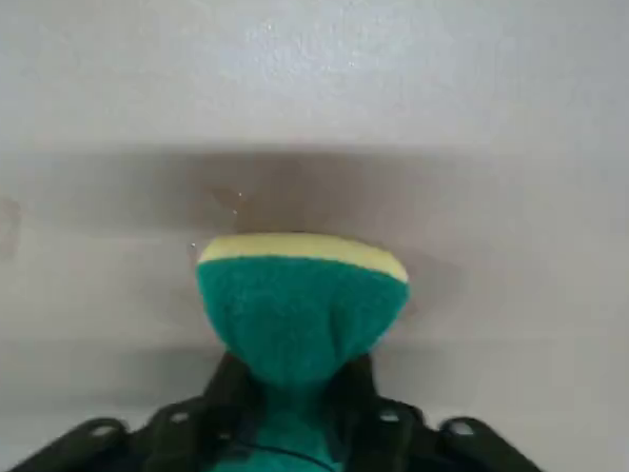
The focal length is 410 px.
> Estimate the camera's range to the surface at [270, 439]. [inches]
5.1 in
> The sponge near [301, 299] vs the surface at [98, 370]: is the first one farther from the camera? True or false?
false
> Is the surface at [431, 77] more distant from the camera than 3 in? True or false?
true
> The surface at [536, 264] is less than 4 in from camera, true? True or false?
false
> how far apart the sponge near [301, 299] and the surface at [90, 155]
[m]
0.089 m
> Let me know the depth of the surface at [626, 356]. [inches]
6.6 in
